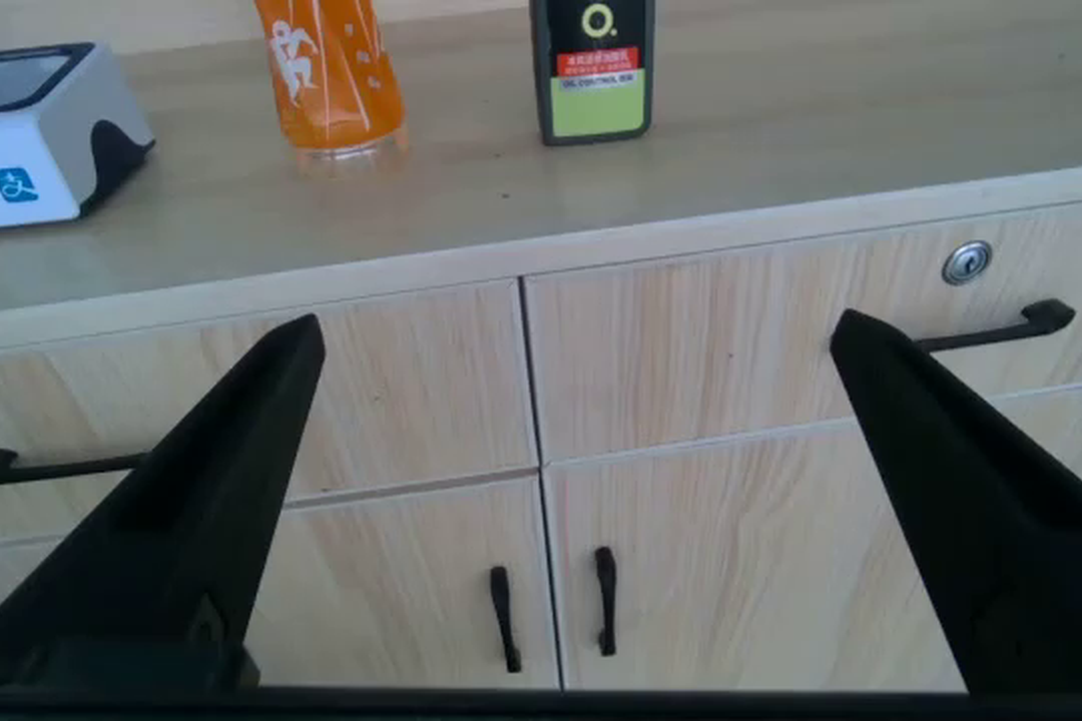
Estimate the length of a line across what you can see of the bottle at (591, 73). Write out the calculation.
Physical size ≈ 5.7 cm
Edge pixels: (535, 73), (652, 73)
Size in the image = 652 - 535 = 117 px
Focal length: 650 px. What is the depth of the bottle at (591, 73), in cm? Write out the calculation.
Depth = focal length · physical size / size in the image = 650 · 5.7 / 117 = 31.7 cm
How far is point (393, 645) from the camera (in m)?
0.468
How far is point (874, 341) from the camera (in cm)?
11.0
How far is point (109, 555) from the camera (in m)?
0.070
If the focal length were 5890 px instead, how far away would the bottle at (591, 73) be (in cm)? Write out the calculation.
Depth = focal length · physical size / size in the image = 5890 · 5.7 / 117 = 286.9 cm
